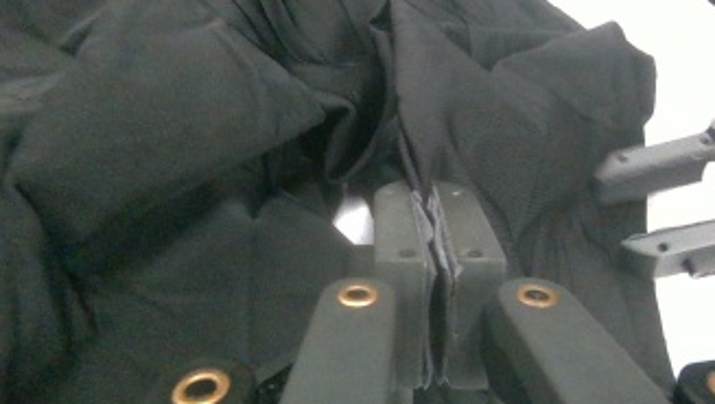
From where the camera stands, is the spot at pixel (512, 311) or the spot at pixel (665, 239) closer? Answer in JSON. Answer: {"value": "spot at pixel (512, 311)"}
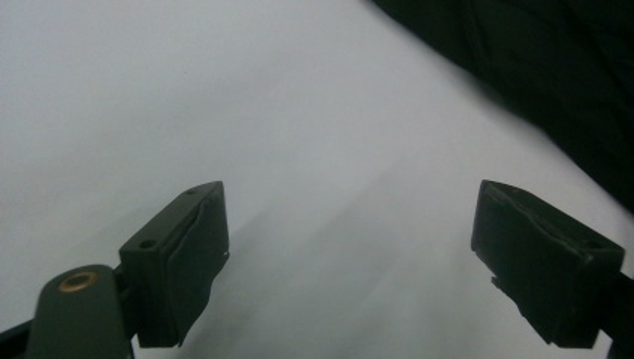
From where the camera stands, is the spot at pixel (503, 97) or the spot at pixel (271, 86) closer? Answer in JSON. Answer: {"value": "spot at pixel (271, 86)"}
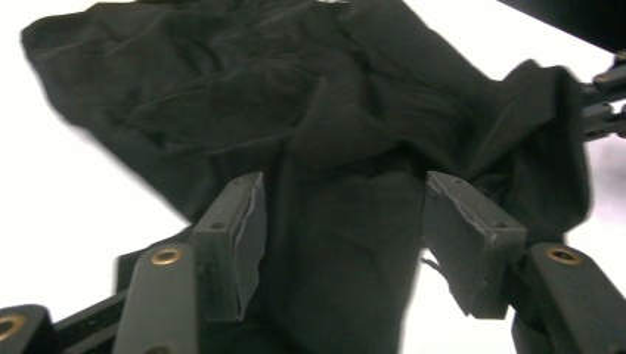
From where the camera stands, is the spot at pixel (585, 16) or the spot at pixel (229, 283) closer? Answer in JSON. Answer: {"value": "spot at pixel (229, 283)"}
